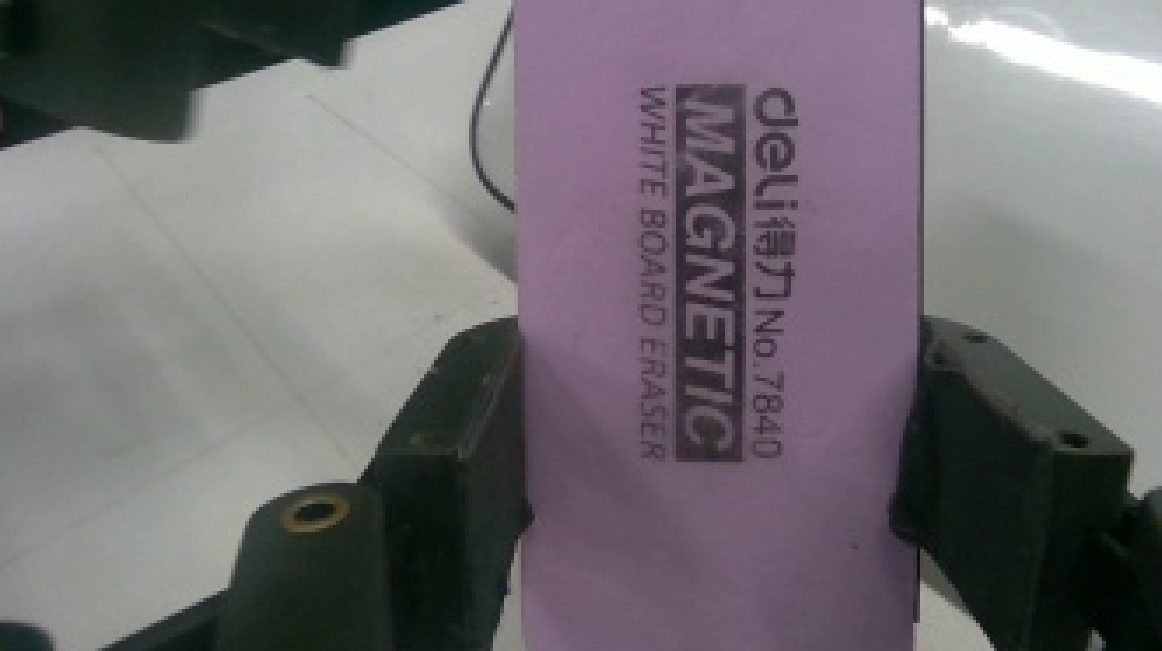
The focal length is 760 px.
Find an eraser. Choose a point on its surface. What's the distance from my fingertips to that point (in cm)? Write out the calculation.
Where the fingertips would meet: at (705, 390), depth ≈ 11.2 cm
Eraser: at (715, 40), depth ≈ 8.2 cm
Forward = object depth − fingertip depth = 8.2 − 11.2 = -3.0 cm
Right of the fingertips ≈ -0.1 cm
Down from the fingertips ≈ -4.0 cm
Total distance = √(forward² + right² + down²) = √((-3.0)² + (-0.1)² + (-4.0)²) = 5.0 cm
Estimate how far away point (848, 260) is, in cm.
8.3
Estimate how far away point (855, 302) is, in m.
0.084
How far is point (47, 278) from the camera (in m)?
0.280
